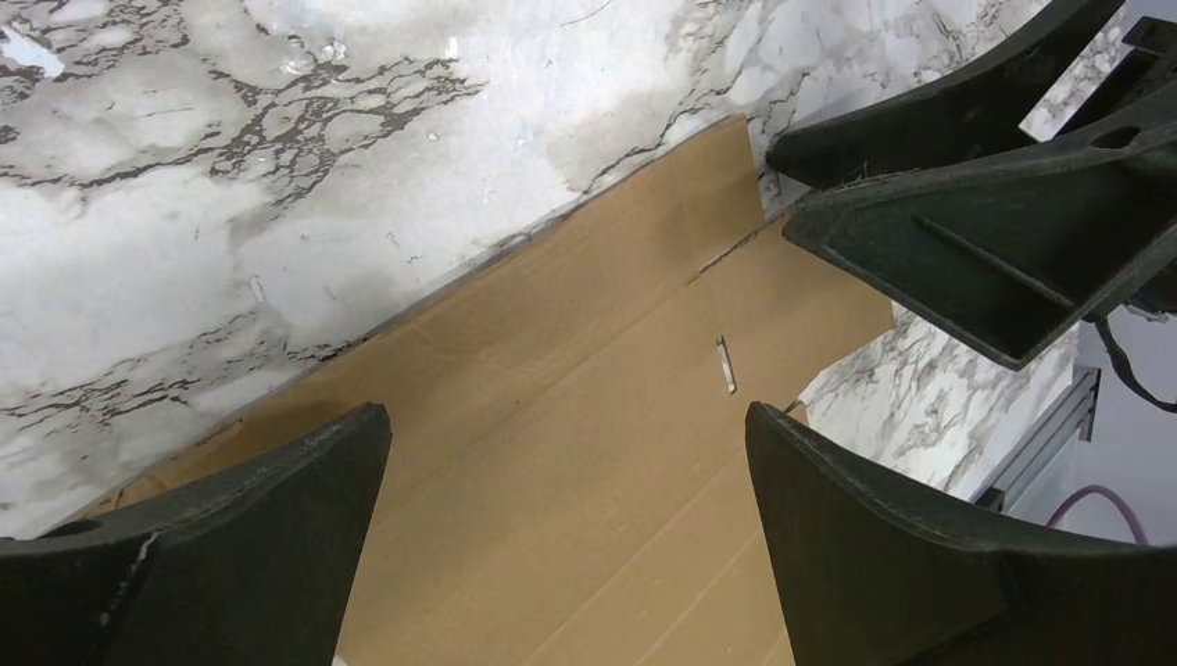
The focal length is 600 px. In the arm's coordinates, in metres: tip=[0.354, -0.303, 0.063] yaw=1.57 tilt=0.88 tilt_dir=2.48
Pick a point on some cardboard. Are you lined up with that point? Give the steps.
Cardboard: pixel (565, 547)
Spot straight below the gripper: (479, 376)
Error right in the picture ≈ 0.034 m
Error up in the picture ≈ -0.073 m
Picture right, in the arm's axes = (cos(yaw), sin(yaw)) = (cos(1.57), sin(1.57)) = (0.001, 1.000)
Picture up, in the arm's axes = (-sin(yaw), cos(yaw)) = (-1.000, 0.001)
Move = error right × picture right + error up × picture up = 0.034 × (0.001, 1.000) + (-0.073) × (-1.000, 0.001) = (0.073, 0.034) m
New position = tip + move = (0.354, -0.303) + (0.073, 0.034) = (0.427, -0.269) m
Distance to move = √(0.073² + 0.034²) = 0.081 m
Lined up (within 0.02 m)? 0.081 ≥ 0.02, so no
